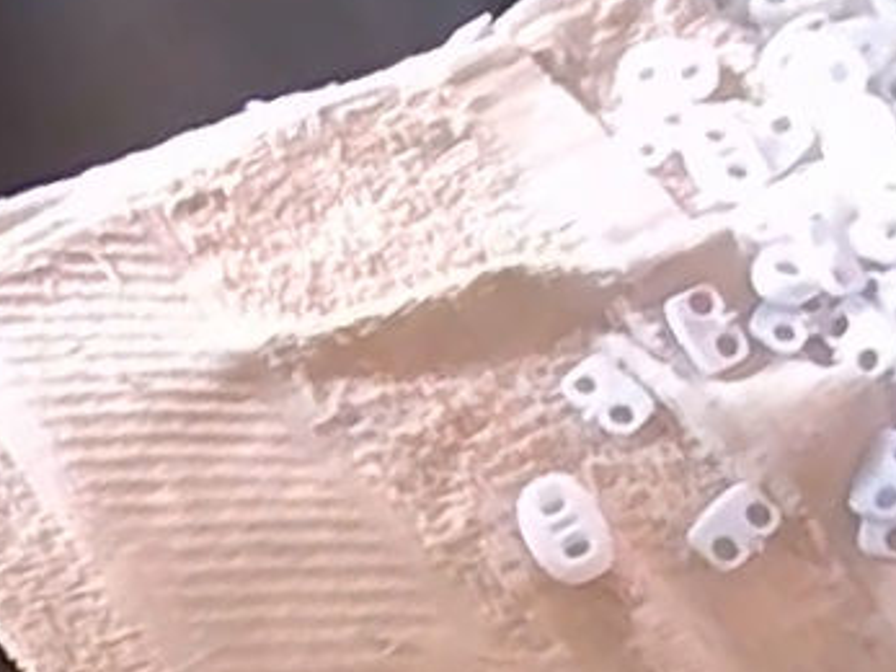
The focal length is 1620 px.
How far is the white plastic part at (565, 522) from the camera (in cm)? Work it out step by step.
Edge pixels: (538, 477), (590, 581)
True span ≈ 2.2 cm
Apparent span = sqrt((590 - 538)^2 + (581 - 477)^2) = 116 px
Depth = focal length * true span / apparent span = 1620 * 2.2 / 116 = 30.7 cm
